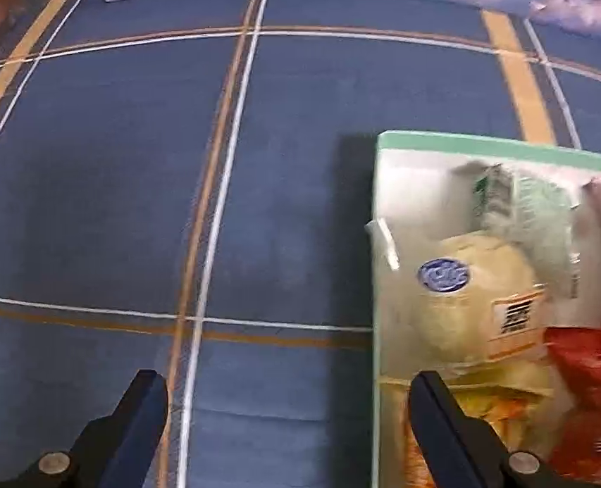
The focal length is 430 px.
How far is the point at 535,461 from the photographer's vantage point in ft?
0.24

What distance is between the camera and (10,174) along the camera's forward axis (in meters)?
0.26

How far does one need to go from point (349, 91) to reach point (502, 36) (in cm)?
16.1

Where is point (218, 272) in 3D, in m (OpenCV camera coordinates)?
(-0.042, 0.014, 0.221)

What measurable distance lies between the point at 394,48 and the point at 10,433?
0.36m

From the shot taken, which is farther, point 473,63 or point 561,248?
point 473,63

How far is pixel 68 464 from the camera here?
67mm

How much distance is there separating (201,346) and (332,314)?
6.6cm

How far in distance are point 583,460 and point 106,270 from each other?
25.1cm

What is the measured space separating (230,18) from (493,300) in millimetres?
294

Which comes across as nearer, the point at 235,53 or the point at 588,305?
the point at 588,305

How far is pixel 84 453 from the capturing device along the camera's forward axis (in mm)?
72

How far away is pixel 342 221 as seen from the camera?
23.2cm

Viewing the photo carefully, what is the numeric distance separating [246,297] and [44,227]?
0.14 meters

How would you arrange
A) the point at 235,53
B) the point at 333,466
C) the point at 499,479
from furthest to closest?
the point at 235,53, the point at 333,466, the point at 499,479

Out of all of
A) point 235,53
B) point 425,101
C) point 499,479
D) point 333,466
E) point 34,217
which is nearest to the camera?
point 499,479

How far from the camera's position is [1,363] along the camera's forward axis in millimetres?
198

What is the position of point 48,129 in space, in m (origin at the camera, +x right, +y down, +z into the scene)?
(-0.184, -0.087, 0.273)

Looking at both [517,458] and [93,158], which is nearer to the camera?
[517,458]

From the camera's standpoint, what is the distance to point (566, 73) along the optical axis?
29.2 centimetres

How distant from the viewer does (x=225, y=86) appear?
28.0 centimetres

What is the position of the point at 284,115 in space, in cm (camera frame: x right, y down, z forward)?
(-1.0, -8.2, 26.7)

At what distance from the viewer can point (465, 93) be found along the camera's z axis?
27.6 centimetres
